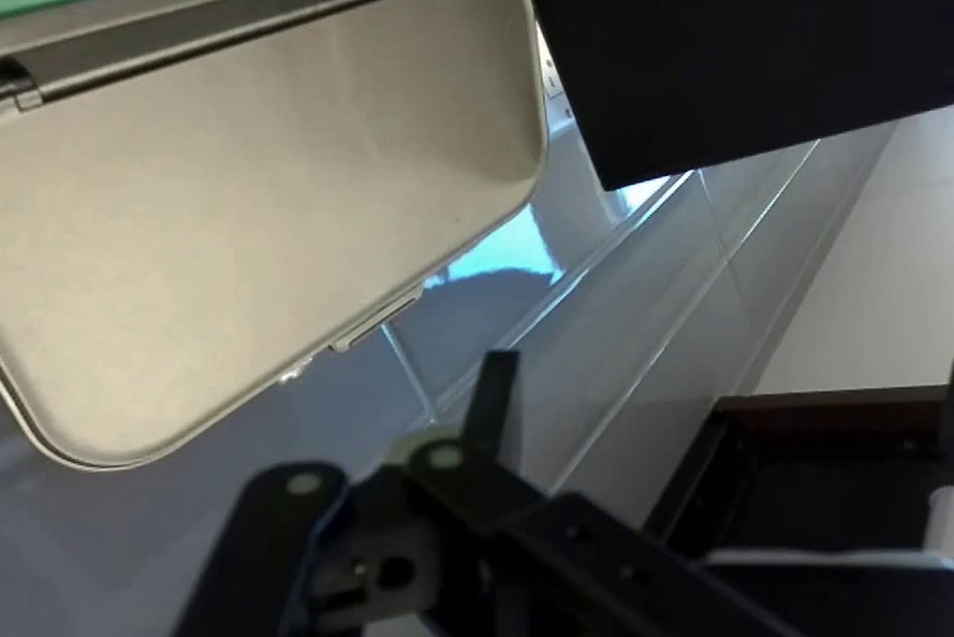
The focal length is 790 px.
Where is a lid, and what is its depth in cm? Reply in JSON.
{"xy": [184, 217], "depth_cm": 23.0}
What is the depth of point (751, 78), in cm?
31.2
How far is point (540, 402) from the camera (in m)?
0.52
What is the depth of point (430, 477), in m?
0.11
